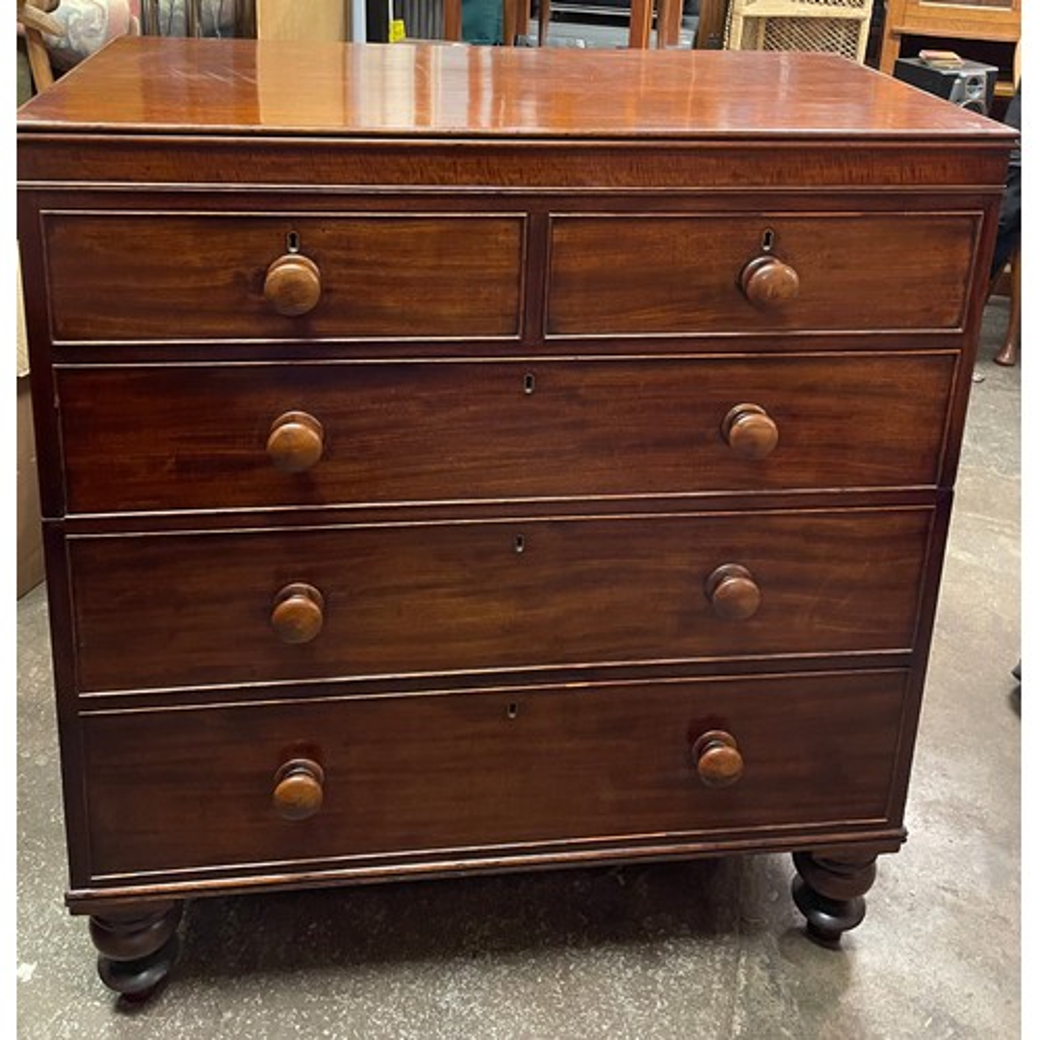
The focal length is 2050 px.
longest extent of the dark wooden panel at x=510, y=159 = 1.06 metres
the turned wooden foot at x=833, y=891 depth from viewpoint = 2.64 metres
required jaw opening for the turned wooden foot at x=833, y=891 = 0.12 metres
approx. length of the drawer front at x=496, y=429 = 1.00 metres
true width of the chest of drawers at x=485, y=456 = 1.09 metres
estimated 3D distance, the drawer front at x=496, y=429 to the dark wooden panel at x=510, y=159 = 0.31 metres
